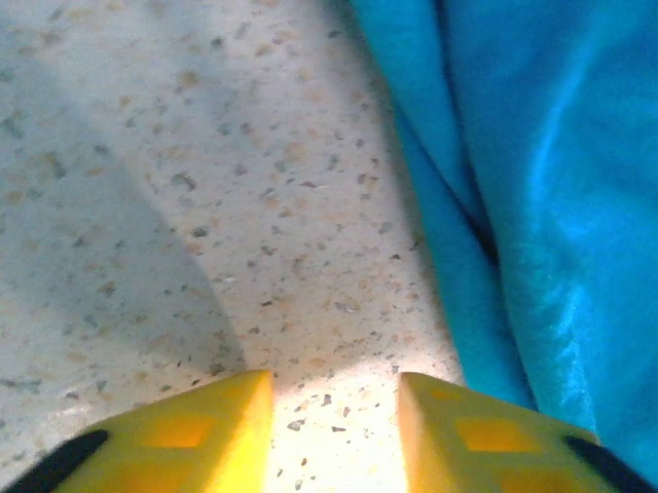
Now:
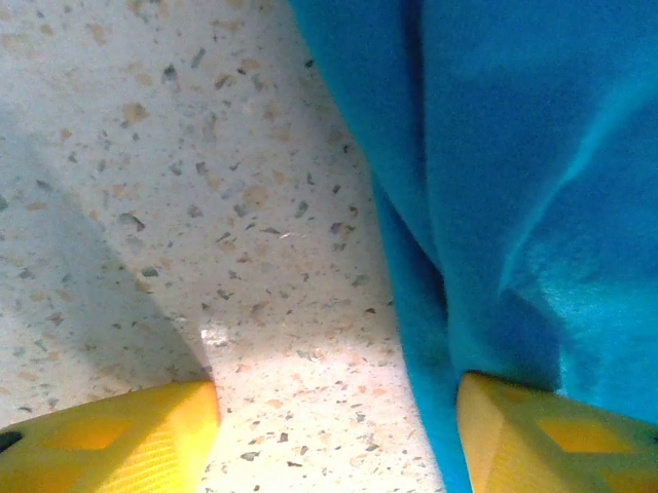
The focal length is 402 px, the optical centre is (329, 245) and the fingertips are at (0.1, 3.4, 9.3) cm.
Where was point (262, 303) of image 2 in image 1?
[302, 257]
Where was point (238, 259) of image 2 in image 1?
[279, 214]
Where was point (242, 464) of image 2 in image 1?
[289, 436]
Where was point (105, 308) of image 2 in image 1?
[156, 274]
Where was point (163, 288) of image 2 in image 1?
[212, 248]
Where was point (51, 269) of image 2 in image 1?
[105, 236]
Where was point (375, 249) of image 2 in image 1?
[395, 196]
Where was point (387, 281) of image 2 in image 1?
[407, 227]
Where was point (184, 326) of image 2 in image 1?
[231, 286]
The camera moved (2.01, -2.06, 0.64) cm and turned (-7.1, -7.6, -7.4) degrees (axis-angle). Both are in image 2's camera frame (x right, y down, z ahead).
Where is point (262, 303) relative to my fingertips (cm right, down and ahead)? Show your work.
Same point in image 1: (302, 257)
Lens distortion: small
With the camera's turn undone = (302, 257) rotated by (7.1, 7.6, 7.4) degrees = (357, 207)
Disparity in y = 207 − 303 = -96 px
Pixels from centre = 207 − 245 = -38 px
Depth = (focal length × move down − pixels from centre × move ahead) / disparity = (402 × (-2.06) − (-38) × 0.64) / (-96) = (-828.12 − (-24.32)) / (-96) = -803.8 / (-96) = 8.4 cm
Right of the camera = (x − centre x) × depth / focal length = (262 − 329) × 8.4 / 402 = -1.4 cm
Down from the camera = (y − centre y) × depth / focal length = (303 − 245) × 8.4 / 402 = 1.2 cm
From the fingertips = (right, down, depth) − fingertips = (-1.4, 1.2, 8.4) − (0.1, 3.4, 9.3) = (-1.5, -2.2, -0.9) cm
Would the fingertips close on that exact spot? no
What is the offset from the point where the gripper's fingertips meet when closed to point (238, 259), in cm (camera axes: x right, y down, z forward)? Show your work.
Same point in image 1: (279, 214)
Lens distortion: small
With the camera's turn undone = (279, 214) rotated by (7.1, 7.6, 7.4) degrees = (340, 161)
Disparity in x = 340 − 238 = 102 px
Pixels from centre = 340 − 329 = 11 px
Depth = (focal length × move right − pixels from centre × move ahead) / disparity = (402 × 2.01 − 11 × 0.64) / 102 = (808.02 − 7.04) / 102 = 800.98 / 102 = 7.9 cm
Right of the camera = (x − centre x) × depth / focal length = (238 − 329) × 7.9 / 402 = -1.8 cm
Down from the camera = (y − centre y) × depth / focal length = (259 − 245) × 7.9 / 402 = 0.3 cm
From the fingertips = (right, down, depth) − fingertips = (-1.8, 0.3, 7.9) − (0.1, 3.4, 9.3) = (-1.9, -3.1, -1.4) cm
Would the fingertips close on that exact spot? no
